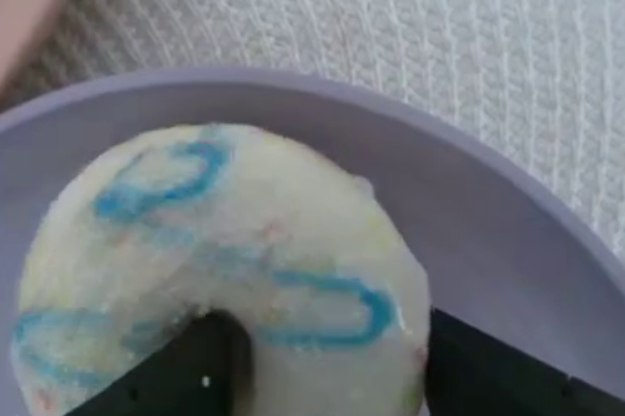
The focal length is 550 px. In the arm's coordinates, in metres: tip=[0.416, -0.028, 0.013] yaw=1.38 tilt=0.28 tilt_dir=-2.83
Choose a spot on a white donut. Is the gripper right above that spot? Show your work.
White donut: pixel (299, 381)
Going straight down, the gripper lands at: (325, 330)
Gap right in the image ≈ -0.003 m
Gap up in the image ≈ -0.005 m
Image right, in the arm's axes = (cos(yaw), sin(yaw)) = (cos(1.38), sin(1.38)) = (0.190, 0.982)
Image up, in the arm's axes = (-sin(yaw), cos(yaw)) = (-0.982, 0.190)
Move = gap right * image right + gap up * image up = -0.003 * (0.190, 0.982) + (-0.005) * (-0.982, 0.190) = (0.004, -0.004) m
Target = tip + move = (0.416, -0.028) + (0.004, -0.004) = (0.420, -0.032) m
Length of the move = sqrt(0.004^2 + (-0.004)^2) = 0.006 m
Lined up (within 0.02 m)? 0.006 < 0.02, so yes
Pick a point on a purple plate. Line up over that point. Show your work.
Purple plate: pixel (540, 291)
Going straight down, the gripper lands at: (325, 330)
Gap right in the image ≈ 0.043 m
Gap up in the image ≈ 0.007 m
Image right, in the arm's axes = (cos(yaw), sin(yaw)) = (cos(1.38), sin(1.38)) = (0.190, 0.982)
Image up, in the arm's axes = (-sin(yaw), cos(yaw)) = (-0.982, 0.190)
Move = gap right * image right + gap up * image up = 0.043 * (0.190, 0.982) + 0.007 * (-0.982, 0.190) = (0.001, 0.044) m
Target = tip + move = (0.416, -0.028) + (0.001, 0.044) = (0.417, 0.016) m
Length of the move = sqrt(0.001^2 + 0.044^2) = 0.044 m
Lined up before the move (within 0.02 m)? 0.044 >= 0.02, so no
